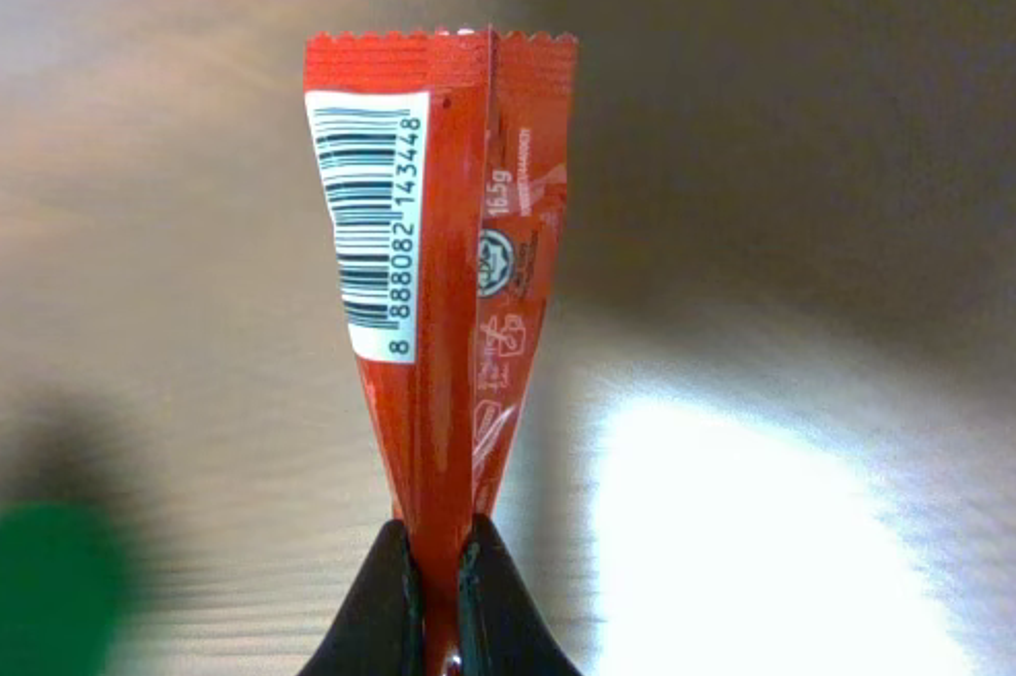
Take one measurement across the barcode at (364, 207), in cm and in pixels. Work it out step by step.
Actual span ~ 3.1 cm
Edges: (361, 354), (367, 95)
Span in pixels = sqrt((367 - 361)**2 + (354 - 95)**2) = 259 px
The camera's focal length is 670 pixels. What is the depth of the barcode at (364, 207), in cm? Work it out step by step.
Depth = focal length * actual span / span in pixels = 670 * 3.1 / 259 = 8.0 cm
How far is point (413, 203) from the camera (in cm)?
7.8
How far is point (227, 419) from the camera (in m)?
0.169
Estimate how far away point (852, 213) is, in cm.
10.7
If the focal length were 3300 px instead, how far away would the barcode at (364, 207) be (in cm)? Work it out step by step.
Depth = focal length * actual span / span in pixels = 3300 * 3.1 / 259 = 39.5 cm
